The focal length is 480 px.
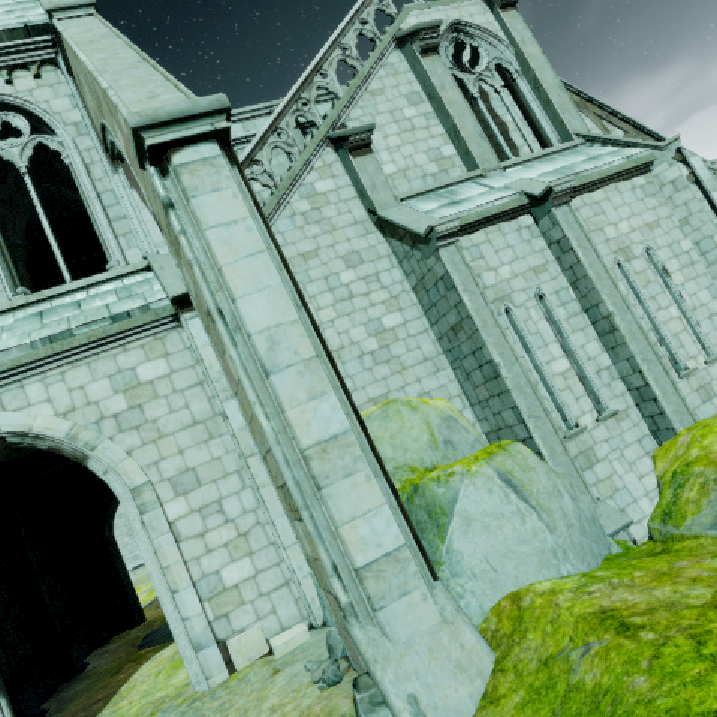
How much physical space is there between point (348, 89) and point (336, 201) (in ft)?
10.2

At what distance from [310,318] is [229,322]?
0.76 metres

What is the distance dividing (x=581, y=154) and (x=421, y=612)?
13.0m

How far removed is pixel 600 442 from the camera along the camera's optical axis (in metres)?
10.4

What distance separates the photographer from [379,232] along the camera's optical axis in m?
11.8

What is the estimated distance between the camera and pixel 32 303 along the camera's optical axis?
8205 mm

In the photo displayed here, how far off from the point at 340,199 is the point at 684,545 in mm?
9590

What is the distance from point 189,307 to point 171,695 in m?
6.50

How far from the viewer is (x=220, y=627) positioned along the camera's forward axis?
6960 mm

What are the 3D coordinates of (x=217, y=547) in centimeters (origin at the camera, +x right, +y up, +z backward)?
(-229, -305, -732)

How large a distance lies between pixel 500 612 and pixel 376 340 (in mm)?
7352

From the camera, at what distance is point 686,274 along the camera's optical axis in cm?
1260

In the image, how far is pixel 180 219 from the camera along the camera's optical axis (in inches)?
179

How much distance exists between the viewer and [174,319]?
8208mm

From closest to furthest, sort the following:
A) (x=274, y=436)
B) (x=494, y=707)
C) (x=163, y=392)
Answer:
(x=494, y=707), (x=274, y=436), (x=163, y=392)

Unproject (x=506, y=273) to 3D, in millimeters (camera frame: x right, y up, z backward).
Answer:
(3209, 1833, -11120)

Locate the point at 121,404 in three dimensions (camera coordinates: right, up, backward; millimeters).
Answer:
(-3946, -778, -7601)

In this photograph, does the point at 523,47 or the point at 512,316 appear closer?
the point at 512,316

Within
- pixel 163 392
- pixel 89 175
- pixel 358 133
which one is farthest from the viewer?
pixel 358 133

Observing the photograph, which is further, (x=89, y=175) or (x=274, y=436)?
(x=89, y=175)

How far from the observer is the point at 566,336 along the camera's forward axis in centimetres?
1107

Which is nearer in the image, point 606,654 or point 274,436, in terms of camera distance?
point 606,654

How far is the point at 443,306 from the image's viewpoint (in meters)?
10.5
